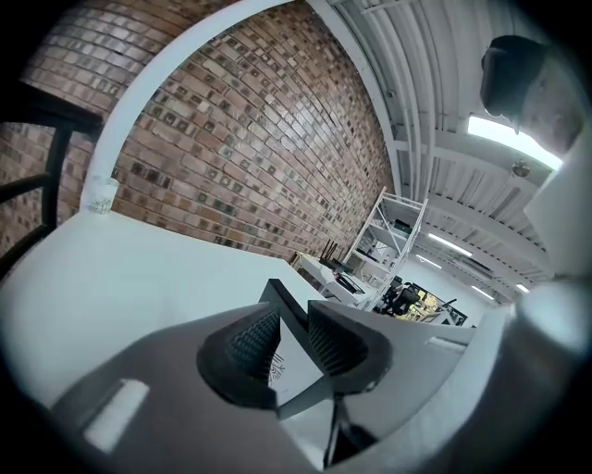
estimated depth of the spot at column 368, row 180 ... 146.1 centimetres
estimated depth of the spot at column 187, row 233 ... 59.9 centimetres
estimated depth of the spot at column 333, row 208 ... 125.4 centimetres
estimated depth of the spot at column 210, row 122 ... 45.7 centimetres
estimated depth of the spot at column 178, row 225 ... 55.5 centimetres
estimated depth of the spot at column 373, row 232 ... 209.0 centimetres
